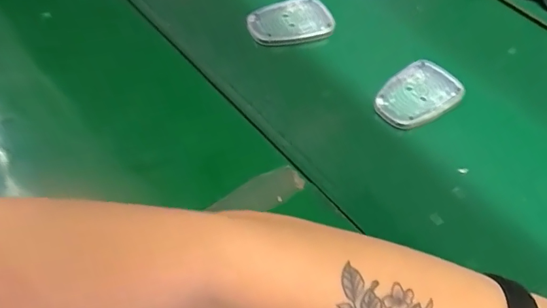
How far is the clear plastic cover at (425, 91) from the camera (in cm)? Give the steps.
Opposite edges: (382, 119), (451, 73)
Real size ≈ 9.1 cm
Size in the image = √((451 − 382)² + (119 − 73)²) = 83 px
Focal length ≈ 440 px
Depth = focal length × real size ÷ size in the image = 440 × 9.1 ÷ 83 = 48.2 cm
